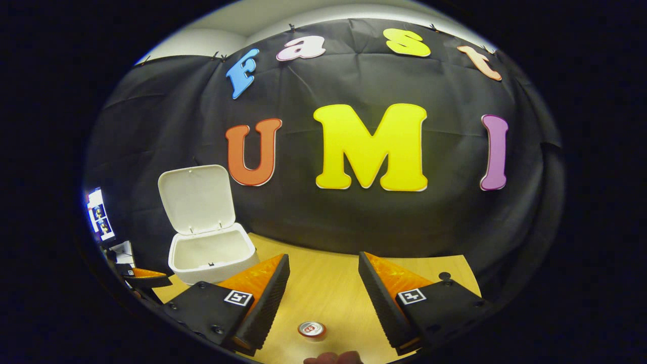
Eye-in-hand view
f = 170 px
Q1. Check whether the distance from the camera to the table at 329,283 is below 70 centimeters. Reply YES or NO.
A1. YES

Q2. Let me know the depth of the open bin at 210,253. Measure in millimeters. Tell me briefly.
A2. The open bin at 210,253 lies at roughly 346 millimeters from the camera.

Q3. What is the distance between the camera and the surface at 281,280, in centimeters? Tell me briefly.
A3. The surface at 281,280 appears at a camera distance of 10.8 centimeters.

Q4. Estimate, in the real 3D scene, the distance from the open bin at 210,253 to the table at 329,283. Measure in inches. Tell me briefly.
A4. distance from the open bin at 210,253 to the table at 329,283 is roughly 15.7 inches

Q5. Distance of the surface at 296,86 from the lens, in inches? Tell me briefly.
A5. Along the camera's viewing axis, the surface at 296,86 is 19.6 inches out.

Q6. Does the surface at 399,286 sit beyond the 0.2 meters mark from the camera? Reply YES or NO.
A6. NO

